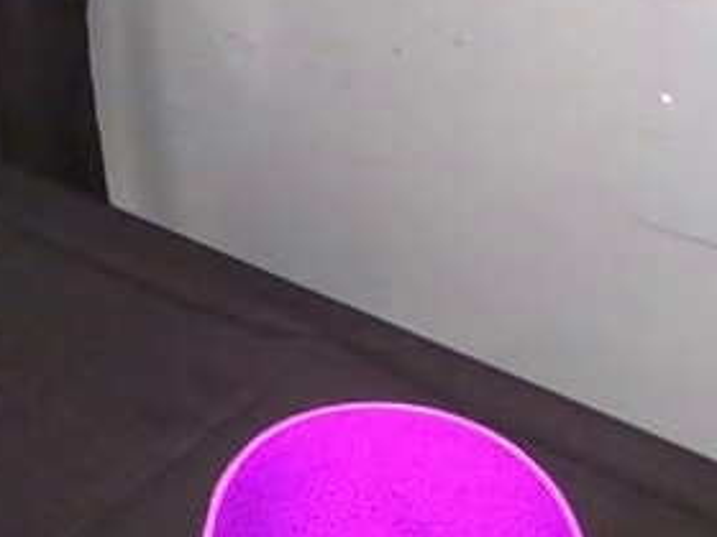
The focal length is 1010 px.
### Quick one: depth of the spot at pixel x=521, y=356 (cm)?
80 centimeters

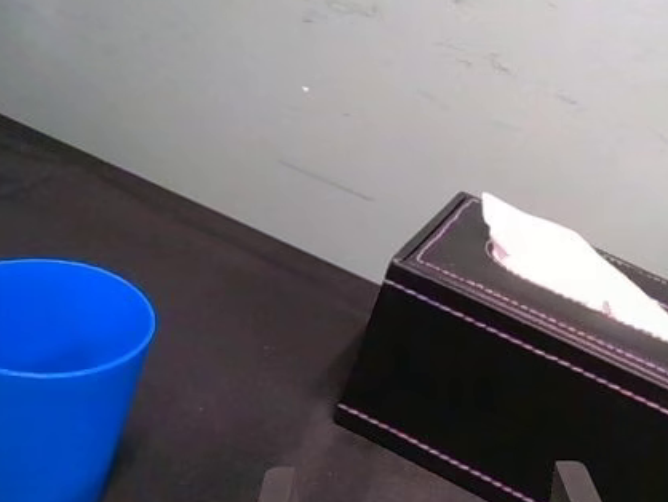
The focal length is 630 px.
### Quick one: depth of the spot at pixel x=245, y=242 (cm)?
45 centimeters

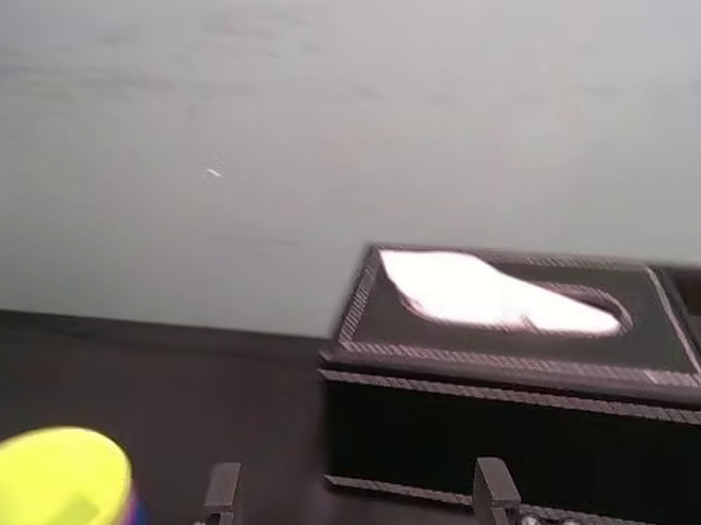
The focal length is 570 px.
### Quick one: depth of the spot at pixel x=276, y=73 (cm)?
62 centimeters

